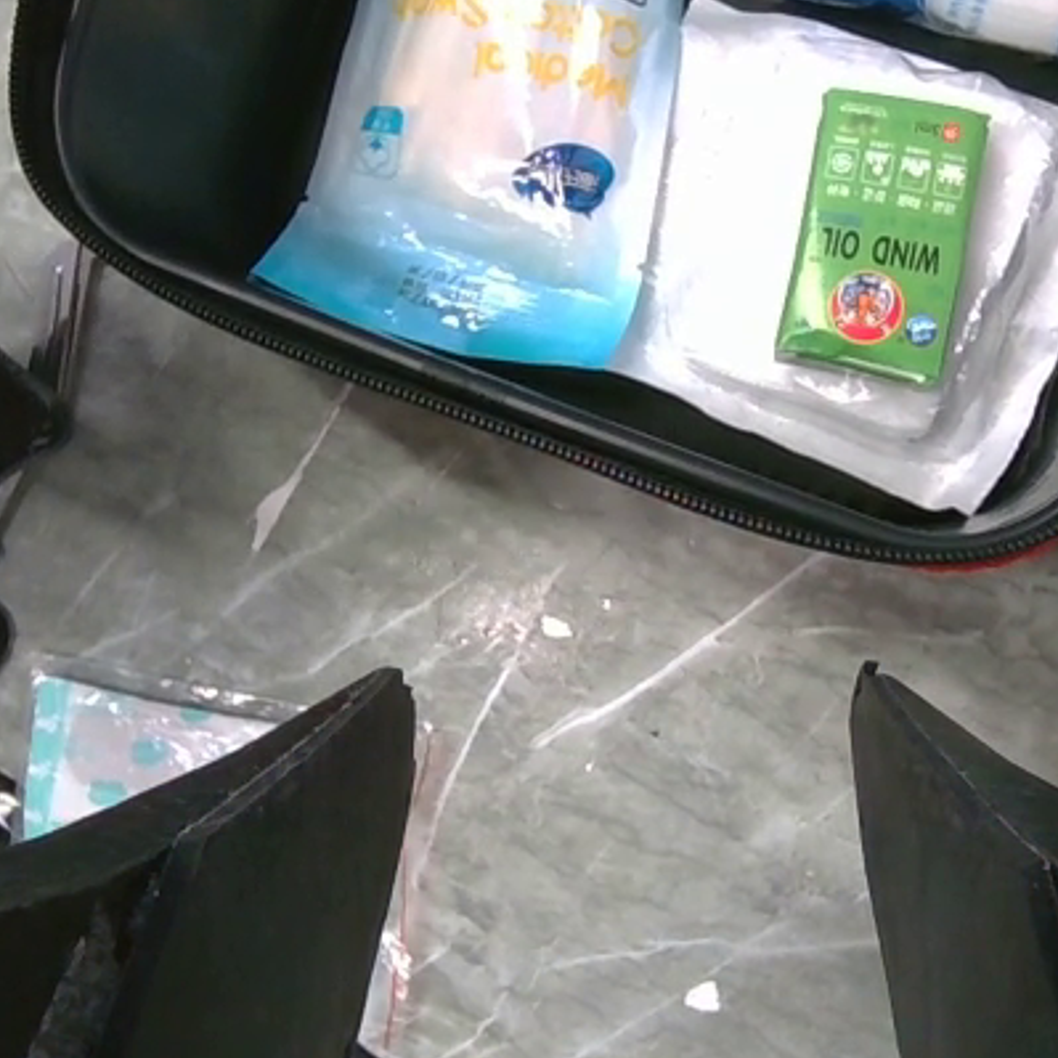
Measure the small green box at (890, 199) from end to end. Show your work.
Physical span: about 5.5 cm
Edge pixels: (858, 366), (909, 103)
Span in the image = sqrt((909 - 858)^2 + (366 - 103)^2) = 268 px
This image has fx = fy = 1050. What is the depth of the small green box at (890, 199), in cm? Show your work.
Depth = focal length * physical span / span in the image = 1050 * 5.5 / 268 = 21.5 cm
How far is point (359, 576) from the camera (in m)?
0.287
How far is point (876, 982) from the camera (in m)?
0.269
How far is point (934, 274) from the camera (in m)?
0.216
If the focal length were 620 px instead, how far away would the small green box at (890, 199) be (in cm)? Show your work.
Depth = focal length * physical span / span in the image = 620 * 5.5 / 268 = 12.7 cm
